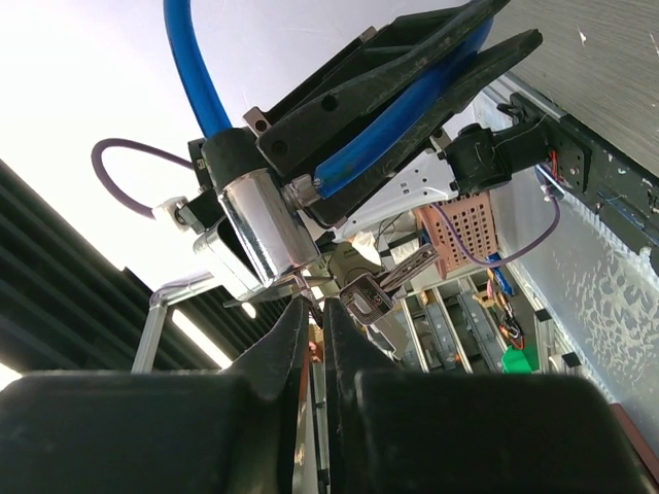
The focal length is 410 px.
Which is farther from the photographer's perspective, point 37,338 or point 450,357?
point 450,357

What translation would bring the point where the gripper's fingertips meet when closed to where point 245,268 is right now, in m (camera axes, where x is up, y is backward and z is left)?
(0.010, -0.054, 0.037)

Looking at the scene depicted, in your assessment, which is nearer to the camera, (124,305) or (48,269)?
(48,269)

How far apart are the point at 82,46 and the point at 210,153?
0.74 metres

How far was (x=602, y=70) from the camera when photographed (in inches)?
15.87

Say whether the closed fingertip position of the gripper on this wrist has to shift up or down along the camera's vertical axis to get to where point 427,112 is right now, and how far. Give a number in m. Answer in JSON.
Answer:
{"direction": "up", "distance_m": 0.077}

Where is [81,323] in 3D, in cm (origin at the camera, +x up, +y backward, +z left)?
(-40.2, -224.1, 135.3)

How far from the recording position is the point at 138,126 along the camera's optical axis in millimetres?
818

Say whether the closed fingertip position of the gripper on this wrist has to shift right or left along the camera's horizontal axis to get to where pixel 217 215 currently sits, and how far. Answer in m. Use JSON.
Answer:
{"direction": "left", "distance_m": 0.054}

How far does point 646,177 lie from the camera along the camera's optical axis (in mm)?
403

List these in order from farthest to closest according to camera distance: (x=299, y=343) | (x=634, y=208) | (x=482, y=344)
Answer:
(x=482, y=344)
(x=634, y=208)
(x=299, y=343)

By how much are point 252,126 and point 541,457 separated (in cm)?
20.5

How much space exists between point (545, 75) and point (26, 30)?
0.83 metres

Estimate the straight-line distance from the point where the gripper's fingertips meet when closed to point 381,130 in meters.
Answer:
0.07

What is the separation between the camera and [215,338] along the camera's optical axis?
3546 millimetres

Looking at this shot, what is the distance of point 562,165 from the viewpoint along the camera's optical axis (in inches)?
21.30

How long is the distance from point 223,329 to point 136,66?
319.5 cm

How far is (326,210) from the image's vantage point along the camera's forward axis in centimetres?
20.7

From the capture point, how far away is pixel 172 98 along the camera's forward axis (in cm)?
78.8

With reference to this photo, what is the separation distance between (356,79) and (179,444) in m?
0.18

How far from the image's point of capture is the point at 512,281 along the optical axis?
114.3 centimetres

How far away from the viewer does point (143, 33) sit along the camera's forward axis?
708 millimetres

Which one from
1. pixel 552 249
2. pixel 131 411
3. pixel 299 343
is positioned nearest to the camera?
pixel 131 411

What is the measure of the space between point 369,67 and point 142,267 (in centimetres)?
100.2

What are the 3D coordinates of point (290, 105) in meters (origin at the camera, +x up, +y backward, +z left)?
(0.078, -0.216, 0.018)

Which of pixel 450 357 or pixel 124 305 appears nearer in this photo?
pixel 124 305

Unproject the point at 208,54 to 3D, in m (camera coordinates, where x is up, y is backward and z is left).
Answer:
(0.366, -0.744, 0.214)
